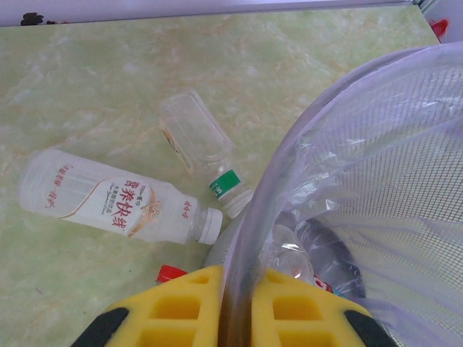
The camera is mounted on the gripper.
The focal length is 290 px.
At full length, the white-labelled bottle located at (63, 186) measures close to 0.20 m.
Side to side, the width of the white-labelled bottle located at (63, 186) is about 0.06 m.
